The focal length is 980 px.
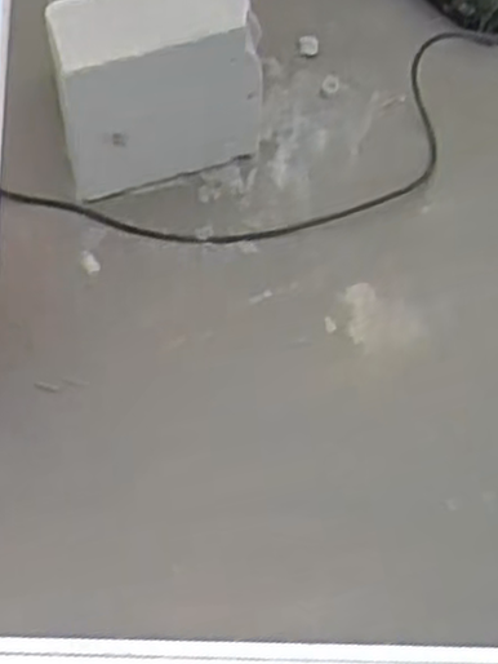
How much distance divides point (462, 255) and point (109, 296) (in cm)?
37.4

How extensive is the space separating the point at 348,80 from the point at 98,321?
0.402 metres

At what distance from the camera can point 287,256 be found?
1.072 m

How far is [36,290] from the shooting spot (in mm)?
1038

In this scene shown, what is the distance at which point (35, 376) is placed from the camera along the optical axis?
3.272 ft

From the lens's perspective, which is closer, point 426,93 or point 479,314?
point 479,314

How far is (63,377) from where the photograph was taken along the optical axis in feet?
3.284

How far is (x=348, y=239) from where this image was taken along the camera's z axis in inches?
42.17

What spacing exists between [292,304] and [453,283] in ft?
0.544

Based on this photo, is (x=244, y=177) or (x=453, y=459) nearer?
(x=453, y=459)

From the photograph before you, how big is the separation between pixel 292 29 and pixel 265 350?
1.373ft

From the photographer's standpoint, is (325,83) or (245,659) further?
(325,83)

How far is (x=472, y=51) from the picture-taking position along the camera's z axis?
1150 mm

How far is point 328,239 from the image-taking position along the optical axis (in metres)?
1.076

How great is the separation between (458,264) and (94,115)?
15.84 inches

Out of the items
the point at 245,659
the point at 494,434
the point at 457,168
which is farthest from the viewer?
the point at 457,168

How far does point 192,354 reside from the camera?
1.027m

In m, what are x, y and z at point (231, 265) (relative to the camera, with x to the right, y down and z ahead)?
(-0.020, -0.071, 1.068)

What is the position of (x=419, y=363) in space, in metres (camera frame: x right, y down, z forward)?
(0.173, 0.033, 1.016)

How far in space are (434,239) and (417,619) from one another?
1.292ft

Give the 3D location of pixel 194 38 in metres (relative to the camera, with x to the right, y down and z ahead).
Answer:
(-0.054, -0.280, 0.963)

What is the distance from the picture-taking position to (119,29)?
3.139ft

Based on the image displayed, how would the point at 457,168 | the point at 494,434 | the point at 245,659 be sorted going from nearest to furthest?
the point at 245,659
the point at 494,434
the point at 457,168
